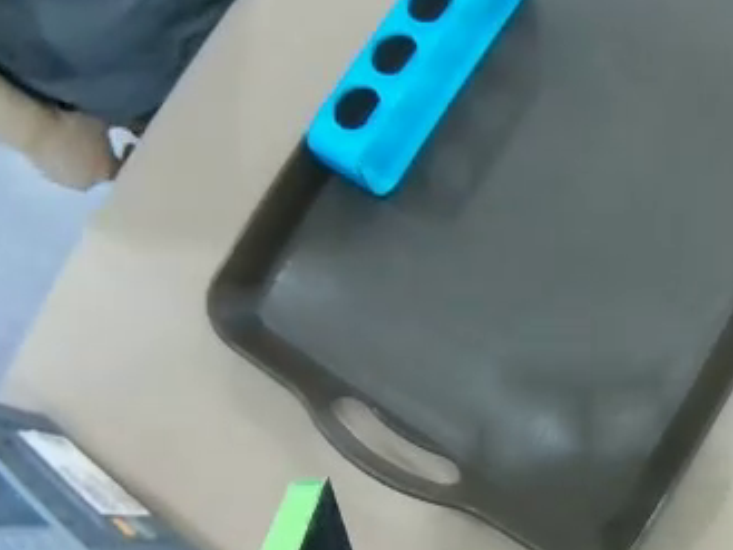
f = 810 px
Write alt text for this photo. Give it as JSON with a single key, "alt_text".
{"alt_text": "A dark tray with a cut-out handle on a beige surface, with a bright blue holder with round holes at its edge and part of a person in the corner."}

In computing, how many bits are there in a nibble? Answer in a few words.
Four bits.

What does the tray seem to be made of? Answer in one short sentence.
The tray seems to be made of smooth, slightly shiny plastic.

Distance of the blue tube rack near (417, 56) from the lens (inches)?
Maybe 17.4in.

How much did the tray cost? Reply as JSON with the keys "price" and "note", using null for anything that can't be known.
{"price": null, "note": "The photo doesn't show what the tray cost."}

